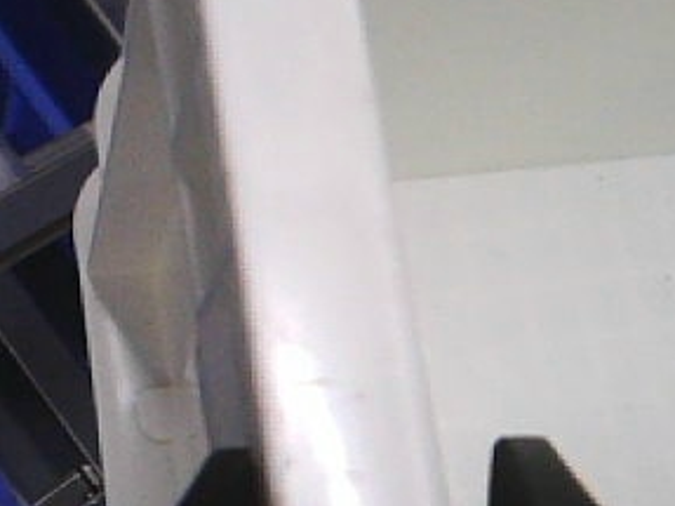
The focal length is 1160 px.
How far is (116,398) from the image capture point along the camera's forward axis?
0.29 meters

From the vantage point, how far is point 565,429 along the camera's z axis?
0.33 m

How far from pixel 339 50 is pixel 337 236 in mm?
19

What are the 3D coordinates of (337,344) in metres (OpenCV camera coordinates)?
(0.000, 0.008, 0.101)

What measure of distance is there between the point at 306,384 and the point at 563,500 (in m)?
0.03

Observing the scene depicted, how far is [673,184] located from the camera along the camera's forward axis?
0.36m

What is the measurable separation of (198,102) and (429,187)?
0.744ft

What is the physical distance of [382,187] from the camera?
105 millimetres

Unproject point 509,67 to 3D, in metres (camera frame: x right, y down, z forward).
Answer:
(0.042, -0.046, 0.282)

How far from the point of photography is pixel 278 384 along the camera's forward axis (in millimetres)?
99

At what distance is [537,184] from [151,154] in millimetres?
137

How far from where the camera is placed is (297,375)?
10.0 centimetres

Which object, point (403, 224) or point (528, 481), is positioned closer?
point (528, 481)

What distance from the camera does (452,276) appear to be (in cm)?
33.9

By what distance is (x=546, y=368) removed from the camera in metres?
0.34

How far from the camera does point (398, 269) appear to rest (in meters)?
0.10

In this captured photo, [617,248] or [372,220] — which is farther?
[617,248]

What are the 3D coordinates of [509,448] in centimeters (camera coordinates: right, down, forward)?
(1.7, 2.0, 11.5)

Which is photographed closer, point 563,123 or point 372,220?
point 372,220

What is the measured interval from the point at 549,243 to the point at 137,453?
5.52 inches
